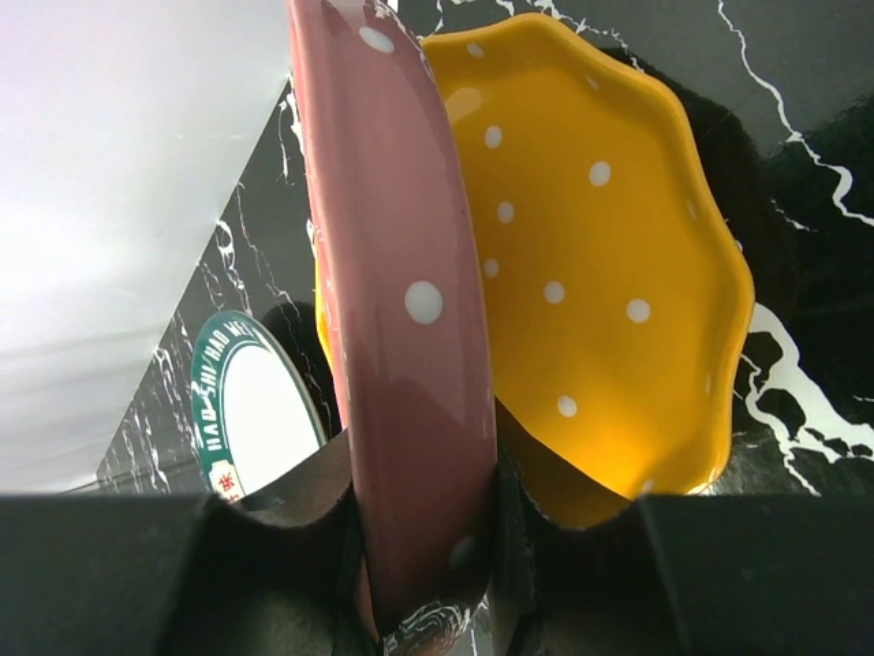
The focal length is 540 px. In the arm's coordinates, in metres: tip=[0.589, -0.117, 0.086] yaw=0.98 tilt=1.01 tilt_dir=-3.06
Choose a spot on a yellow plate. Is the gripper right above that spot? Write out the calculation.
Yellow plate: pixel (617, 279)
Where the gripper would land: (556, 369)
Gap right in the image ~ 0.023 m
Gap up in the image ~ 0.032 m
Image right, in the arm's axes = (cos(yaw), sin(yaw)) = (cos(0.98), sin(0.98)) = (0.557, 0.830)
Image up, in the arm's axes = (-sin(yaw), cos(yaw)) = (-0.830, 0.557)
Move = gap right * image right + gap up * image up = 0.023 * (0.557, 0.830) + 0.032 * (-0.830, 0.557) = (-0.014, 0.037) m
Goal = tip + move = (0.589, -0.117) + (-0.014, 0.037) = (0.575, -0.080) m
Distance to move = sqrt((-0.014)**2 + 0.037**2) = 0.040 m
Lined up (within 0.02 m)? 0.040 >= 0.02, so no
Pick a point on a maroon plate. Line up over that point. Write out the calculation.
Maroon plate: pixel (396, 246)
Where the gripper would land: (556, 369)
Gap right in the image ~ 0.041 m (measured in the arm's xy plane; from this camera angle, the point appears left of the landing spot)
Gap up in the image ~ 0.042 m
Image right, in the arm's axes = (cos(yaw), sin(yaw)) = (cos(0.98), sin(0.98)) = (0.557, 0.830)
Image up, in the arm's axes = (-sin(yaw), cos(yaw)) = (-0.830, 0.557)
Move = gap right * image right + gap up * image up = 0.041 * (0.557, 0.830) + 0.042 * (-0.830, 0.557) = (-0.012, 0.057) m
Goal = tip + move = (0.589, -0.117) + (-0.012, 0.057) = (0.577, -0.060) m
Distance to move = sqrt((-0.012)**2 + 0.057**2) = 0.058 m
Lined up to begin with (within 0.02 m)? 0.058 >= 0.02, so no
